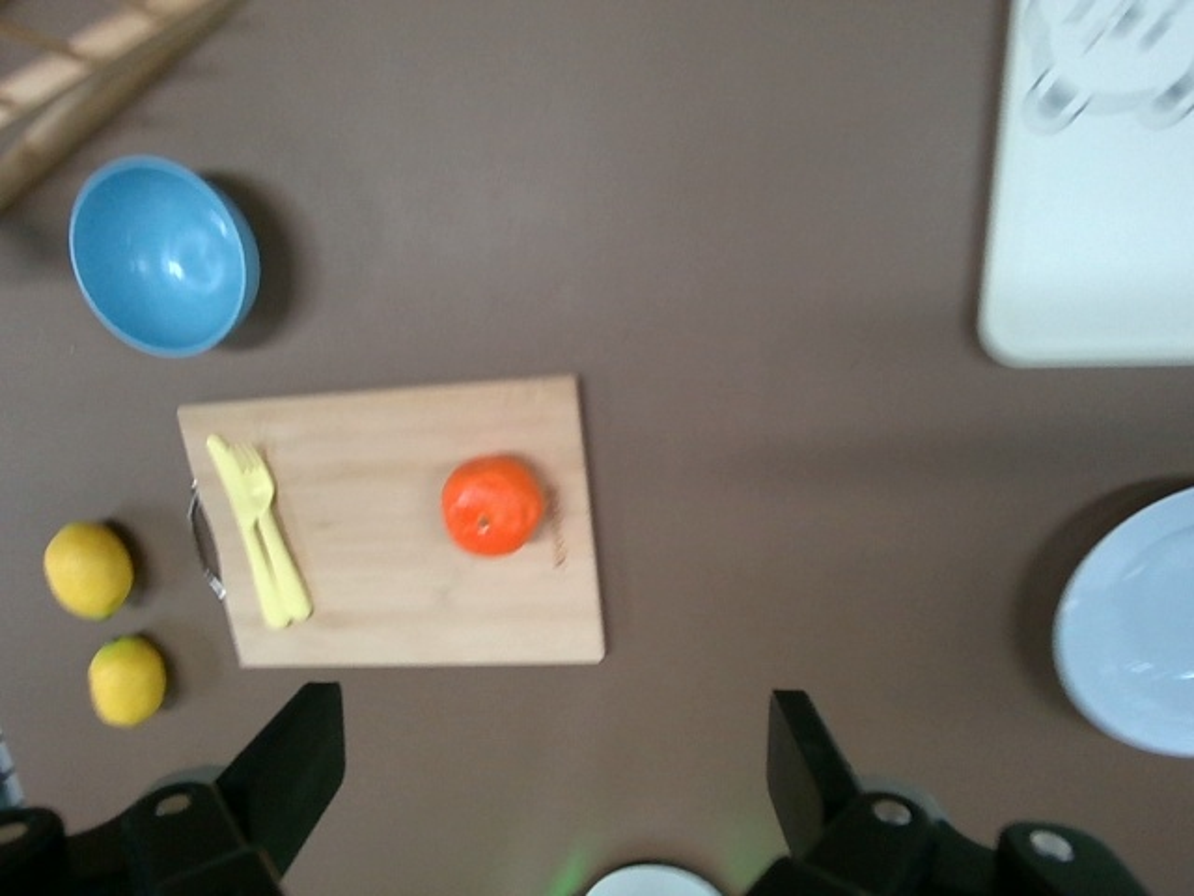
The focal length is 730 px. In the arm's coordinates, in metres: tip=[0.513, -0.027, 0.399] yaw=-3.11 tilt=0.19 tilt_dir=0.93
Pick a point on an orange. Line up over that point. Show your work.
Orange: at (491, 499)
Where the gripper would land: (650, 414)
Error right in the image: about -0.110 m
Error up in the image: about -0.051 m
Image right, in the arm's axes = (cos(yaw), sin(yaw)) = (cos(-3.11), sin(-3.11)) = (-1.000, -0.032)
Image up, in the arm's axes = (-sin(yaw), cos(yaw)) = (0.032, -1.000)
Move = error right * image right + error up * image up = -0.110 * (-1.000, -0.032) + (-0.051) * (0.032, -1.000) = (0.108, 0.055) m
New position = tip + move = (0.513, -0.027) + (0.108, 0.055) = (0.621, 0.028) m
Distance to move = sqrt(0.108^2 + 0.055^2) = 0.121 m
Lined up before moving (within 0.02 m)? 0.121 >= 0.02, so no
